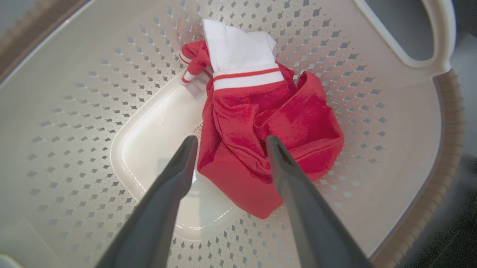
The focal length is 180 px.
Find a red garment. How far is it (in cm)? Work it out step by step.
Pixel: (280, 109)
Endpoints: (202, 173), (321, 85)
Apparent size = √((321 - 202)² + (173 - 85)²) = 148 px
Physical size ≈ 14.0 cm
Depth = focal length · physical size / apparent size = 180 · 14.0 / 148 = 17.0 cm
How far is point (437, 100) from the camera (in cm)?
11.8
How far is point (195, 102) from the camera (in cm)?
23.8
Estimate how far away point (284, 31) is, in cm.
18.9
